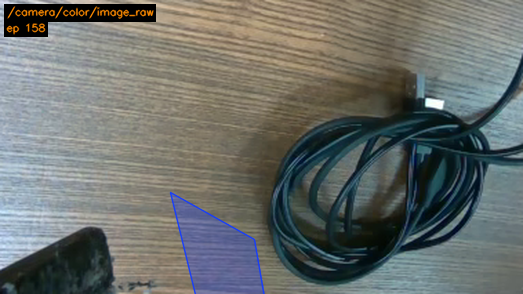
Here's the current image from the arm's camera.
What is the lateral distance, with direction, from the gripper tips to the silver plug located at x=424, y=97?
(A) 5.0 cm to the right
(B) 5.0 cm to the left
A

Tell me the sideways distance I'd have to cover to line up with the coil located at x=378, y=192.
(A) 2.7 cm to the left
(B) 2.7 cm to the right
B

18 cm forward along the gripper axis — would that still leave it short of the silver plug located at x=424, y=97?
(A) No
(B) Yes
A

